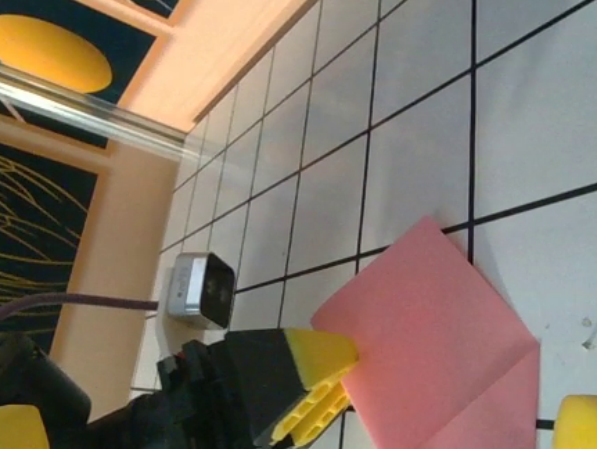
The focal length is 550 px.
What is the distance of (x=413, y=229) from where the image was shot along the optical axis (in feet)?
1.060

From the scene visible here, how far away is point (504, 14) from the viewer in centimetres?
32.0

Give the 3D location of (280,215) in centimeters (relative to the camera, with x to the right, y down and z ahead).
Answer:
(-1.7, -0.8, 50.2)

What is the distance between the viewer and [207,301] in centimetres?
33.5

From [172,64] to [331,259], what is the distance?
47.1 cm

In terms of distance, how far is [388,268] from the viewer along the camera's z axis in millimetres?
325

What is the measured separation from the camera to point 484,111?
0.313 meters

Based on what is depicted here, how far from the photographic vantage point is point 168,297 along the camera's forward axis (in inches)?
13.25

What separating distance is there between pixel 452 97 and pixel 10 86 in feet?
2.374

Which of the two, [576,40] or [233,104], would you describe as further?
[233,104]

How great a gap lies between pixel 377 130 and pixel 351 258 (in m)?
0.096

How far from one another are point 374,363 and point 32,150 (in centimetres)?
73.2

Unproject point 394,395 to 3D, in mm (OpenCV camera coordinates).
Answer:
(50, 89, 285)

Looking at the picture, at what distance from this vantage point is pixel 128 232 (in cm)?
87.9

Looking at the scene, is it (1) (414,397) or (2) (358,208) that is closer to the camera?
(1) (414,397)

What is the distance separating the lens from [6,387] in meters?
0.264

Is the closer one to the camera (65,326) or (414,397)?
(414,397)

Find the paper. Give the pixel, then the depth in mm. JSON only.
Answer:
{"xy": [450, 361], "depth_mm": 277}
